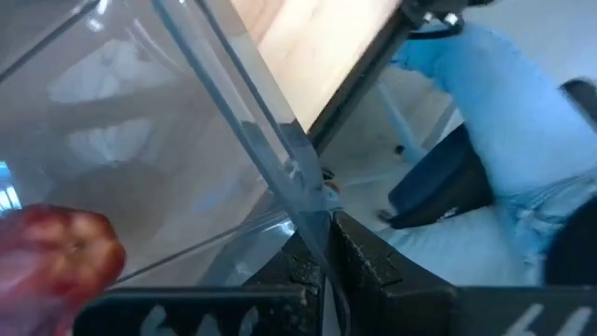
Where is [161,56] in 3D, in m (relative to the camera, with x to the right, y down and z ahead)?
(-0.081, -0.067, 0.174)

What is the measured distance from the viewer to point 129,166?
19.5 cm

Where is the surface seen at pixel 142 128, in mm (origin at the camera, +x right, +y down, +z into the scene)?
(-100, -27, 188)

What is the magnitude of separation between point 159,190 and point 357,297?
0.177 meters

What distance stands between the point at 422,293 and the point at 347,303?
0.041 meters

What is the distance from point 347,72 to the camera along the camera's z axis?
21.3 cm

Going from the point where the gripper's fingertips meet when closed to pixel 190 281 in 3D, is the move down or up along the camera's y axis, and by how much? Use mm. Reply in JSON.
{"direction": "down", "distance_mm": 71}

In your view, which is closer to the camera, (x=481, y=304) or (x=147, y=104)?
(x=481, y=304)

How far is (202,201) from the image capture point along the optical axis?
0.723 ft

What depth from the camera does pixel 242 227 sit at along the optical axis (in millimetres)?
240

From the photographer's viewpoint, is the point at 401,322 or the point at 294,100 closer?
the point at 401,322

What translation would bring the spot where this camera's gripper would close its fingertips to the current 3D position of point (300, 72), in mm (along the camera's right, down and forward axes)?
(-10, -85, 94)

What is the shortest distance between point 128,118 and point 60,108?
3.5 centimetres

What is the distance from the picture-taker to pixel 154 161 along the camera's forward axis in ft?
0.652

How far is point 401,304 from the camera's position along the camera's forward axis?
0.158 ft

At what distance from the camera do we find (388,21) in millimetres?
207

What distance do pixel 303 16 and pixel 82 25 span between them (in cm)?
12.3

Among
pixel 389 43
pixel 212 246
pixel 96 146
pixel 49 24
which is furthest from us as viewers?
pixel 212 246

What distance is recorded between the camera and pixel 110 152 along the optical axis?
0.189 m

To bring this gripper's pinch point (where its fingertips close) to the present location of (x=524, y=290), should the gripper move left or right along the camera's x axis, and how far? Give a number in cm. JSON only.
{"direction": "right", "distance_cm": 1.6}

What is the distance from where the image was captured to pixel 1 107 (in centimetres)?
16.3

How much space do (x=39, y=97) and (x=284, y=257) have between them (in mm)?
181

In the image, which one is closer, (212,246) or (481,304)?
(481,304)

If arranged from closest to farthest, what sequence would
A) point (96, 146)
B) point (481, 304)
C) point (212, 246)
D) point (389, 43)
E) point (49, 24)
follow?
point (481, 304) → point (49, 24) → point (96, 146) → point (389, 43) → point (212, 246)

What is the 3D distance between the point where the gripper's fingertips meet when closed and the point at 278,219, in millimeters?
142

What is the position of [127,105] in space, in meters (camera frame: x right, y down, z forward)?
(-0.105, -0.039, 0.181)

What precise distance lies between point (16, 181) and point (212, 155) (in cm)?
11.5
